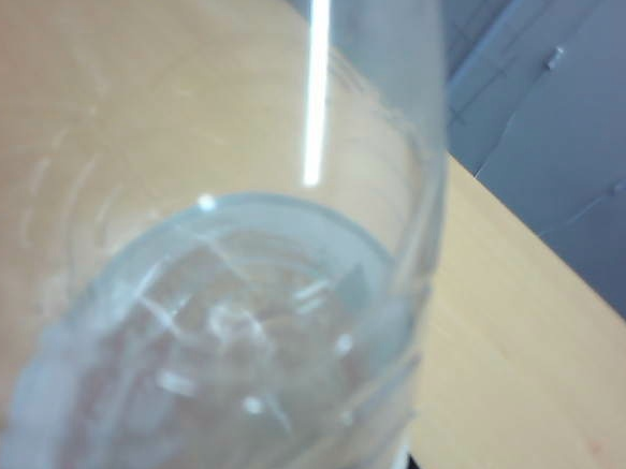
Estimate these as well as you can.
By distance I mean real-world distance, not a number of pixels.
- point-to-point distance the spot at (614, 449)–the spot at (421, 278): 0.19 m
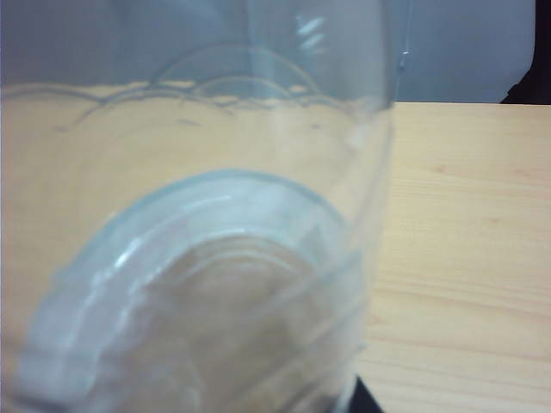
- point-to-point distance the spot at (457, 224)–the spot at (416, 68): 1.42 m
